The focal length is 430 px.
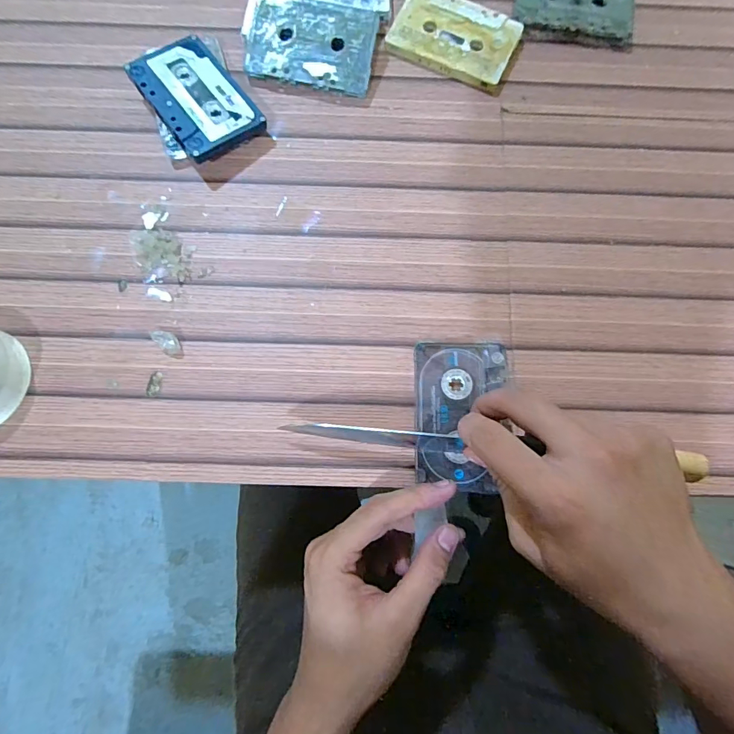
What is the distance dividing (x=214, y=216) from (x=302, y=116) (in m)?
0.111

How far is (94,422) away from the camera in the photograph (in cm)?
29.6

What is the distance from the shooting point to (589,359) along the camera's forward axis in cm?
31.2

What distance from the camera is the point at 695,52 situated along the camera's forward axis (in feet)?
1.209

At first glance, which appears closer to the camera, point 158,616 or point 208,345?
point 208,345

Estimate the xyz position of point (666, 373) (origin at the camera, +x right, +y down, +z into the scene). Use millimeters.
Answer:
(214, 5, 310)

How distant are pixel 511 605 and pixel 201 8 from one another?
0.615 m

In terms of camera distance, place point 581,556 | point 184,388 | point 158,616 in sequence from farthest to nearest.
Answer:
point 158,616 > point 184,388 > point 581,556

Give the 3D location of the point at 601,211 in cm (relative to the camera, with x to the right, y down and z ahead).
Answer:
(18.3, -12.1, 33.9)

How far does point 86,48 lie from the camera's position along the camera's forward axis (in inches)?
14.38

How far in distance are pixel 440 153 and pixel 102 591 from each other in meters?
1.102

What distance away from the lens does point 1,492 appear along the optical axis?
0.997 m

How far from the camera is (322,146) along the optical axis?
345mm

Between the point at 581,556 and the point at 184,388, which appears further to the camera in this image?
the point at 184,388

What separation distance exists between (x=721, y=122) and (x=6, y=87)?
586 mm

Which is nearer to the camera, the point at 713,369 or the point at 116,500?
the point at 713,369

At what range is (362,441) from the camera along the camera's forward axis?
0.296 meters

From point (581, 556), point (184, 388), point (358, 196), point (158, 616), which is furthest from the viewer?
point (158, 616)

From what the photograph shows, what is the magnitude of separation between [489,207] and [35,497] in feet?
3.871

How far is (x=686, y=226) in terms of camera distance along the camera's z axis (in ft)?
1.108

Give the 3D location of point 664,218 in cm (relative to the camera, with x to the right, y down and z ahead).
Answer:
(23.2, -11.6, 33.8)

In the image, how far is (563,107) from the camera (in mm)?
358

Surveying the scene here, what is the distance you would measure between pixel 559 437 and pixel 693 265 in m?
0.221
